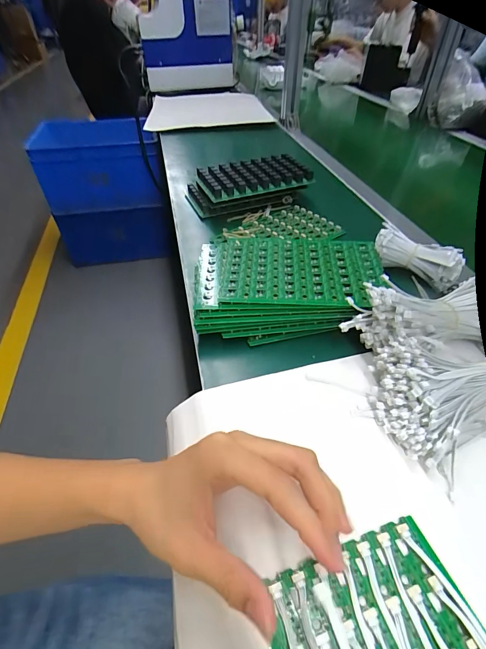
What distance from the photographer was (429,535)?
235 millimetres

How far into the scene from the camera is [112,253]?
1717 millimetres

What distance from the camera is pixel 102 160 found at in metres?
1.400

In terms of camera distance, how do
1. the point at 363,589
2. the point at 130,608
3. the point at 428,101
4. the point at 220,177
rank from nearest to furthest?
the point at 363,589, the point at 130,608, the point at 220,177, the point at 428,101

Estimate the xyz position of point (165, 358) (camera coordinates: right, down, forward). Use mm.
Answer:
(-476, 208, 2054)

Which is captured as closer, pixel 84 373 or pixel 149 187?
pixel 149 187

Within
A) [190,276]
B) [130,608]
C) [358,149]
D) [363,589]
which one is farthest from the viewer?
[358,149]

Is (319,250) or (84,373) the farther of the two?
(84,373)

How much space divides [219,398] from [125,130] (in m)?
1.462

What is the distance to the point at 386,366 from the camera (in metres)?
0.304

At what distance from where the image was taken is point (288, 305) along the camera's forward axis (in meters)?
0.348

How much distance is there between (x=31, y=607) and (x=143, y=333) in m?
1.801

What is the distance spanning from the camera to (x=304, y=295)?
35.5 cm

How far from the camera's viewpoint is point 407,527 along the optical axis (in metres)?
0.234

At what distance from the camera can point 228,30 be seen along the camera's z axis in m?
1.122

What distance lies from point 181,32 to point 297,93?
426 millimetres

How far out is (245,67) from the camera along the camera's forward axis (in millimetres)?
1863

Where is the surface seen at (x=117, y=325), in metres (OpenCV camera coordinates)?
(-0.797, 0.009, 2.126)

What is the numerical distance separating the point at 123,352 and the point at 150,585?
1831 millimetres

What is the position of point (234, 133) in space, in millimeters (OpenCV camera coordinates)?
(-21, -495, 870)

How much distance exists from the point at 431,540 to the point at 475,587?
0.032 metres

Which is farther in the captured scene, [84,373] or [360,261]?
[84,373]

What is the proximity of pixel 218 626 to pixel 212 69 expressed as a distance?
4.843ft
